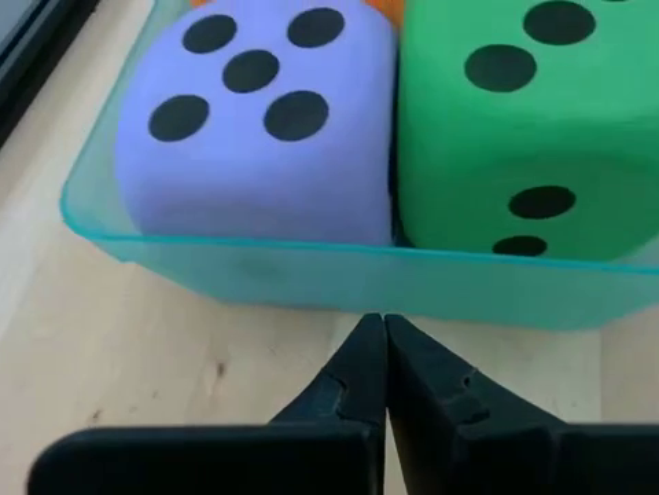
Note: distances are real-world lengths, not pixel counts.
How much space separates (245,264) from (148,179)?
0.034 m

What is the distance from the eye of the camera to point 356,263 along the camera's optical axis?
0.393 feet

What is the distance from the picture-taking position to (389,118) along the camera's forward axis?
0.119m

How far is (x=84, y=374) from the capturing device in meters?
0.179

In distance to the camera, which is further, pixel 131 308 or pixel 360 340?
pixel 131 308

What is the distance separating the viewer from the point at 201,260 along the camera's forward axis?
130mm

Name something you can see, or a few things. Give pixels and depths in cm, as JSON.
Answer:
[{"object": "tray wall", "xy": [352, 277], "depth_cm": 13.0}]

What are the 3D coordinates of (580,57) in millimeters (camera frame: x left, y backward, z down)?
(-58, -102, -44)

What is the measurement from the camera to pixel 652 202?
4.25 inches

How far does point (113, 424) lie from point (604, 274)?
17.2 cm

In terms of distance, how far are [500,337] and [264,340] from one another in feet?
0.288

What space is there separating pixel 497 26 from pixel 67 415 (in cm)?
19.7

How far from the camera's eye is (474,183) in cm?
11.1

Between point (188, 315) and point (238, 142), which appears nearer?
point (238, 142)

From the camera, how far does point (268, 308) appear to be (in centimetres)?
17.8

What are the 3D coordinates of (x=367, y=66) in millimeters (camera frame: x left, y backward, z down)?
(-10, -117, -47)

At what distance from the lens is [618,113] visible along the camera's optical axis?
94 mm

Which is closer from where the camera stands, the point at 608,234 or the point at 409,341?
the point at 409,341
